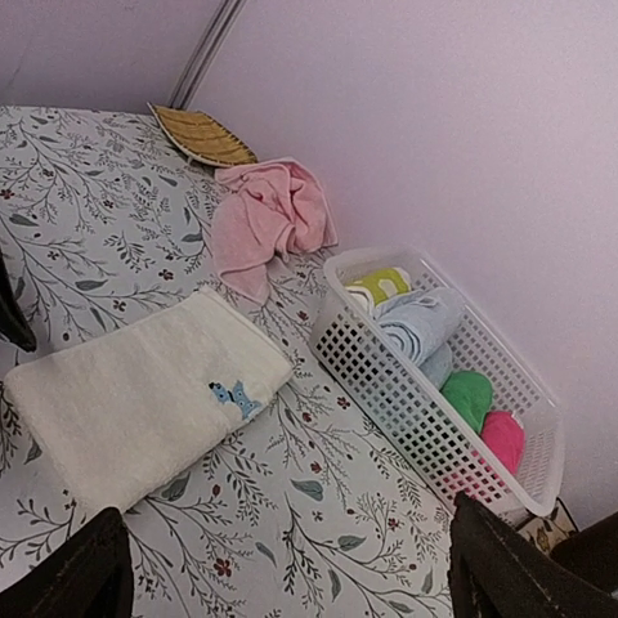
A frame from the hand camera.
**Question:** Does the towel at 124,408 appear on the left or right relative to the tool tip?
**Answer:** left

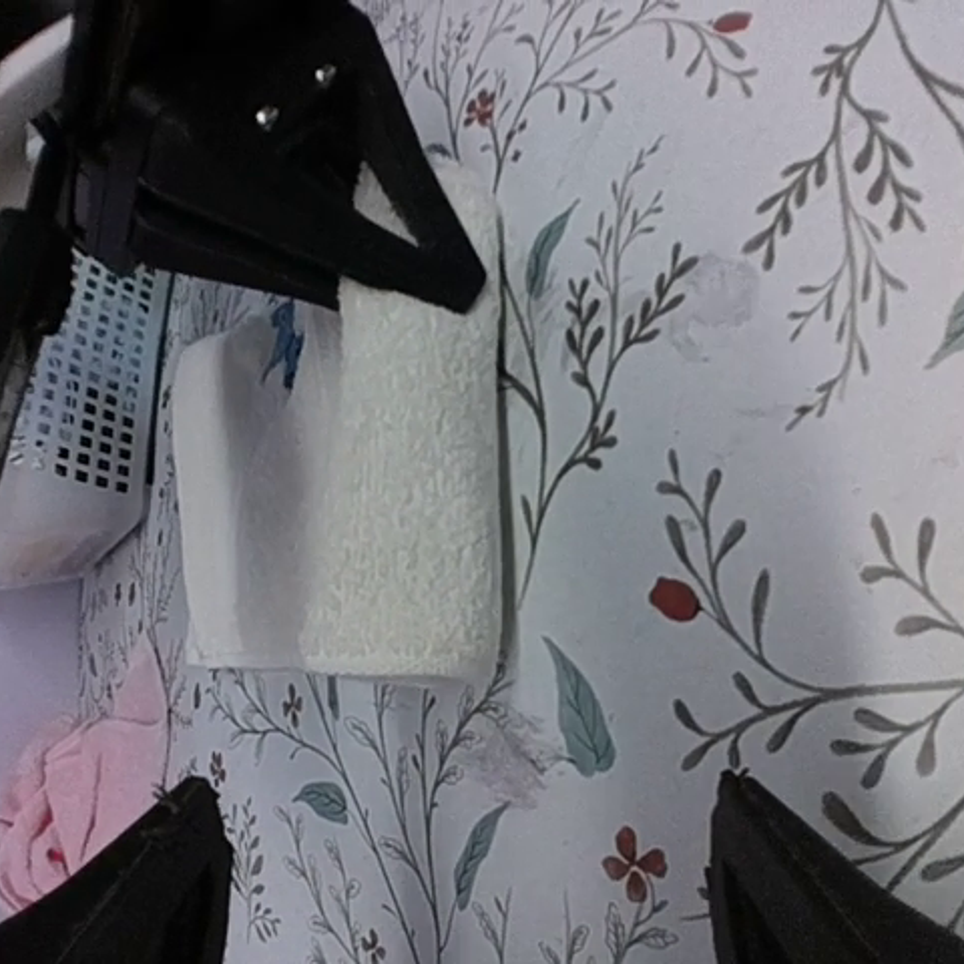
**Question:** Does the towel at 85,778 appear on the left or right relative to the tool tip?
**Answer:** left

